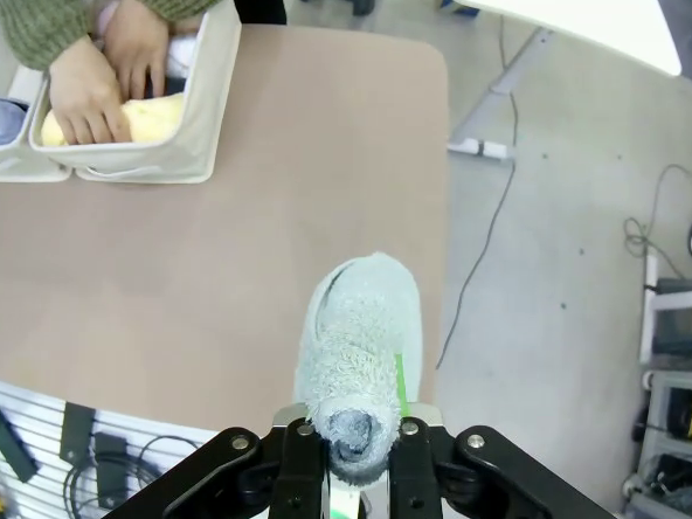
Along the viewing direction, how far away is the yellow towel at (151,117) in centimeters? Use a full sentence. In camera coordinates, the yellow towel at (151,117) has a depth of 44.6 cm.
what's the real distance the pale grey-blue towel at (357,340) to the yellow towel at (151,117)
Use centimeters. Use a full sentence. The actual distance between the pale grey-blue towel at (357,340) and the yellow towel at (151,117) is close to 43.7 cm.
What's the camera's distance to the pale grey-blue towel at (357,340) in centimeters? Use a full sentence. The pale grey-blue towel at (357,340) has a depth from the camera of 13.1 cm.
